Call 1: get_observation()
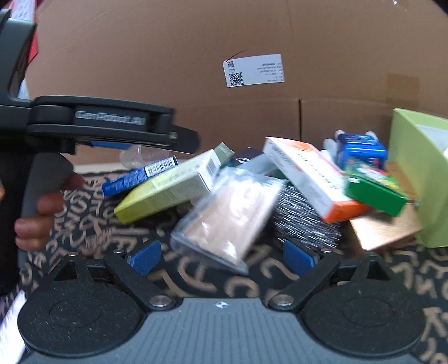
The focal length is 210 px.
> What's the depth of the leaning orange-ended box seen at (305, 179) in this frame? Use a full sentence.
From the viewpoint of this photo, the leaning orange-ended box seen at (305, 179) is 6.8 inches away.
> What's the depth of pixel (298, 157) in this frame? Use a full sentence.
The picture puts pixel (298, 157) at a depth of 7.7 inches.
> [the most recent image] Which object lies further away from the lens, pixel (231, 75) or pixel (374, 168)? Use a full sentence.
When pixel (231, 75) and pixel (374, 168) are compared by camera distance, the farther is pixel (231, 75).
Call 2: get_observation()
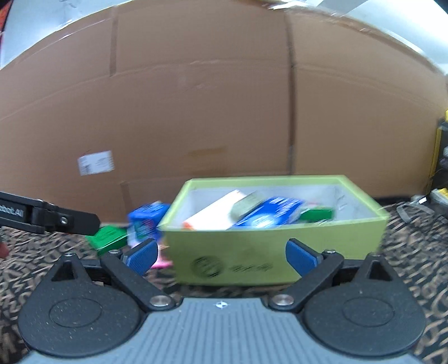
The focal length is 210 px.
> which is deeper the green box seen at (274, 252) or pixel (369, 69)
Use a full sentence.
Of the pair the green box seen at (274, 252) and pixel (369, 69), the one farther out is pixel (369, 69).
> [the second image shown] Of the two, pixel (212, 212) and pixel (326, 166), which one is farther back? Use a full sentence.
Given pixel (212, 212) and pixel (326, 166), the farther one from the lens is pixel (326, 166).
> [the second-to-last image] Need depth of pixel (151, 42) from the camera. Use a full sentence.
The camera sees pixel (151, 42) at a depth of 9.8 inches.
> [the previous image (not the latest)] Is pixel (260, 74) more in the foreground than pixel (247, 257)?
No
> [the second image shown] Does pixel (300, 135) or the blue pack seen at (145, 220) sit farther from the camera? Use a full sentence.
Between pixel (300, 135) and the blue pack seen at (145, 220), the one lying at greater depth is pixel (300, 135).
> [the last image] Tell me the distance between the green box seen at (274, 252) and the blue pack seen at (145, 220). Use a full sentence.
Measured point to point, the green box seen at (274, 252) and the blue pack seen at (145, 220) are 7.9 inches apart.
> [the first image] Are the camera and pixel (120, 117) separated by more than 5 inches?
No
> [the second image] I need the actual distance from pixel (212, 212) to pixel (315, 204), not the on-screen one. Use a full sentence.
Going straight from pixel (212, 212) to pixel (315, 204) covers 7.8 inches.
